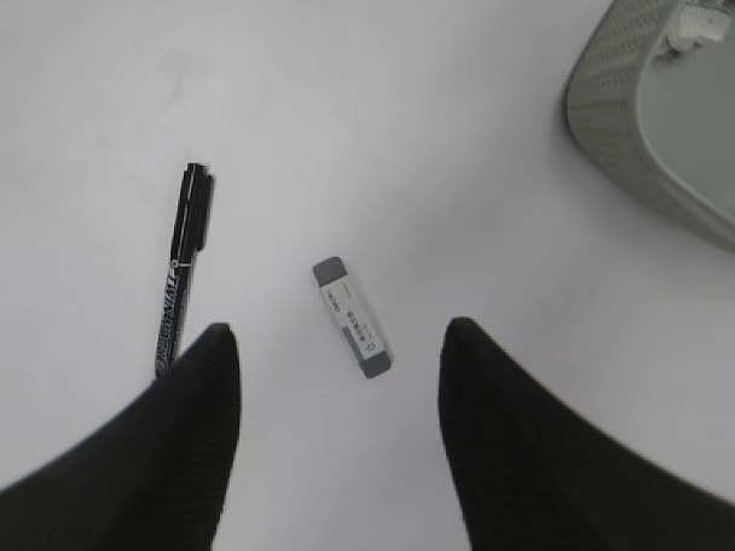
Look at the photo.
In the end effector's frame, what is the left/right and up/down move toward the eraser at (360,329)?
Right 0.4 in and down 3.6 in

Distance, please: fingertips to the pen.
7.2 in

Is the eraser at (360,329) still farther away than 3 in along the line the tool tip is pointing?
Yes

